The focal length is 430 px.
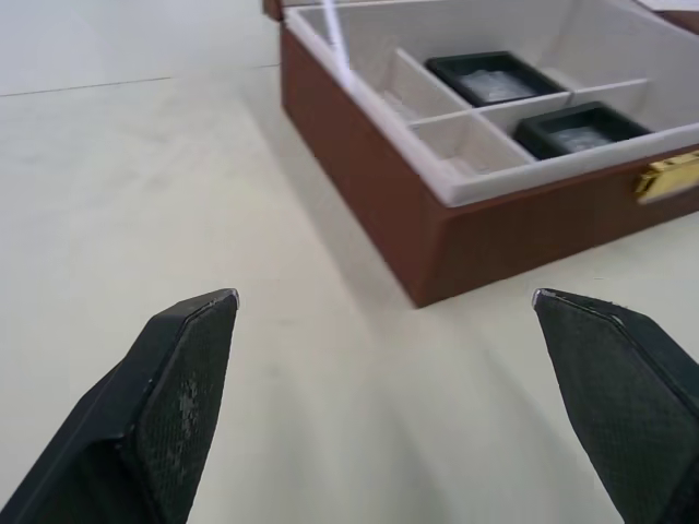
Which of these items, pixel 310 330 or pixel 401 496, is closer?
pixel 401 496

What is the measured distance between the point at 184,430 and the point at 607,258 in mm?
199

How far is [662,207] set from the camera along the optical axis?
0.20 metres

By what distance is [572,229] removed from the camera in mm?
180

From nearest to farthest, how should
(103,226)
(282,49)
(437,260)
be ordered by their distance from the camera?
(437,260)
(103,226)
(282,49)

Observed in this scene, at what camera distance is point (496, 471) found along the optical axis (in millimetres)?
132

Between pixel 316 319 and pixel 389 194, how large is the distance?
0.06 metres

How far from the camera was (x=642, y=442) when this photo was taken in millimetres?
64

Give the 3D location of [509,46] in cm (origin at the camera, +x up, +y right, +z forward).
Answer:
(15.2, 11.4, 30.3)

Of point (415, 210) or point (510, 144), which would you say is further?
point (510, 144)

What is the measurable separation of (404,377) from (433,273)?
0.126ft

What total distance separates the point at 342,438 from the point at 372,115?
118 millimetres

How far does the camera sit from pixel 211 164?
229 millimetres

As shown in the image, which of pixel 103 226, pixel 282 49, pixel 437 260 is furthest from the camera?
pixel 282 49

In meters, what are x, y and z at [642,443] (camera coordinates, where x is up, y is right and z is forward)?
(-0.028, 0.044, 0.064)

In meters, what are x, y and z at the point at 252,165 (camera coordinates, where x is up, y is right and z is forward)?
(0.051, -0.052, 0.231)

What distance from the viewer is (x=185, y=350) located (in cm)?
7.1

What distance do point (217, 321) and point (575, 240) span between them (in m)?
0.16

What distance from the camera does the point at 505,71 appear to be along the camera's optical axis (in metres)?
0.30

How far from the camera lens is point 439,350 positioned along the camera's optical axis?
16.1cm

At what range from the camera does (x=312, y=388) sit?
5.81 inches

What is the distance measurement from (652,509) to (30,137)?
0.982ft
